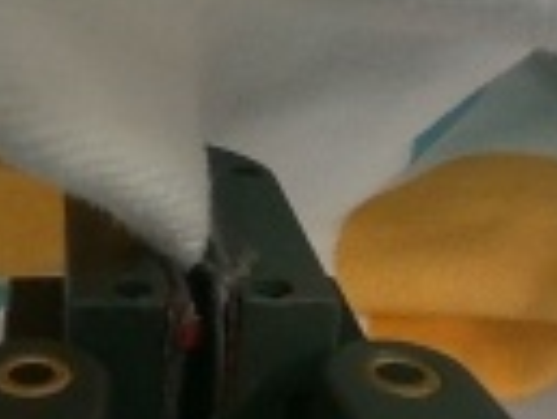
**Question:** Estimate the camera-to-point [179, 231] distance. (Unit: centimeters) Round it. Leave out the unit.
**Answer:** 9

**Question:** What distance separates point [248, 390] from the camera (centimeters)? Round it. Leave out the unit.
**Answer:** 8

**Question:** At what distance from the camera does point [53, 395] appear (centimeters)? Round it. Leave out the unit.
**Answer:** 7

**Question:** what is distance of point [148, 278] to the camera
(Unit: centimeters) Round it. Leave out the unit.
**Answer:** 9

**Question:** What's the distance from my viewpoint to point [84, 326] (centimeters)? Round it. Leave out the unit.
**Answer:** 8

